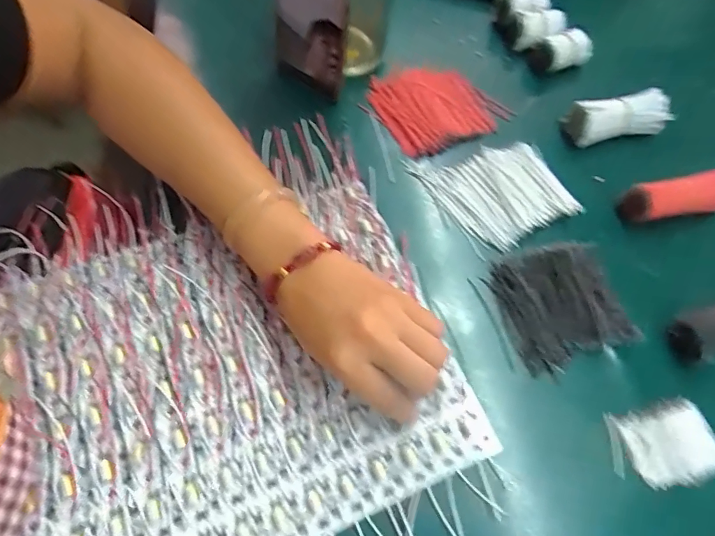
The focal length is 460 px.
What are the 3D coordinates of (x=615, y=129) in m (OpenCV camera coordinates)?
(0.247, -0.132, 0.431)

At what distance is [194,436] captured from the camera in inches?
11.92

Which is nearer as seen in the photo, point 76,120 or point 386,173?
point 386,173

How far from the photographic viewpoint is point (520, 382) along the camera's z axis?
367mm

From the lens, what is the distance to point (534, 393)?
0.361 meters

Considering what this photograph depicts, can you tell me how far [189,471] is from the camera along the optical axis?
293mm

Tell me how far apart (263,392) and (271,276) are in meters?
0.083

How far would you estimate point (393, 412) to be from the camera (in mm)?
282

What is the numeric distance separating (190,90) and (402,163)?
185mm

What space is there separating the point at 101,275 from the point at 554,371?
0.349 m

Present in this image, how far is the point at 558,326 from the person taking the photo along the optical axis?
34.5cm

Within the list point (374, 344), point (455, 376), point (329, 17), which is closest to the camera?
point (374, 344)

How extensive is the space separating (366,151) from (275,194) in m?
0.131

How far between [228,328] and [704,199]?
0.405 m

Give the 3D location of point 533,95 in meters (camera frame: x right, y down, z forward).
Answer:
(0.196, -0.190, 0.506)

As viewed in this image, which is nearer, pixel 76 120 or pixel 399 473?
pixel 399 473

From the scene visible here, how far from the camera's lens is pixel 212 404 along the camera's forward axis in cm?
31.3

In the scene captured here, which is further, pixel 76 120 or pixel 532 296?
pixel 76 120

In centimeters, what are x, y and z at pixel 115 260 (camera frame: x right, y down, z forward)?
(-18.3, -0.4, 35.3)

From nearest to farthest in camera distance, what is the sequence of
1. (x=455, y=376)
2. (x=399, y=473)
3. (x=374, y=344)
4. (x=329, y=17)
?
1. (x=374, y=344)
2. (x=399, y=473)
3. (x=455, y=376)
4. (x=329, y=17)

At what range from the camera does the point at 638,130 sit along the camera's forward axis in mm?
430

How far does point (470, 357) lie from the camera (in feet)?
1.273

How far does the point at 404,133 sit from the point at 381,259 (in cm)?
14.0
